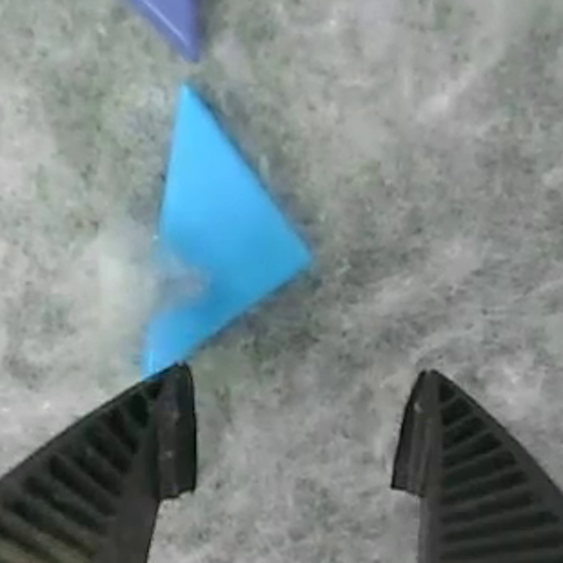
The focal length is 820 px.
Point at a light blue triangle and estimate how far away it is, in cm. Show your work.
Location: (220, 224)
Edges: (158, 229), (306, 248)
Span in pixels = √((306 - 158)² + (248 - 229)²) = 149 px
Actual span ≈ 2.4 cm
Distance = focal length · actual span / span in pixels = 820 · 2.4 / 149 = 13.2 cm
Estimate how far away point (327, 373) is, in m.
0.140
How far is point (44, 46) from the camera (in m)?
0.128
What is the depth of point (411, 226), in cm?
13.6
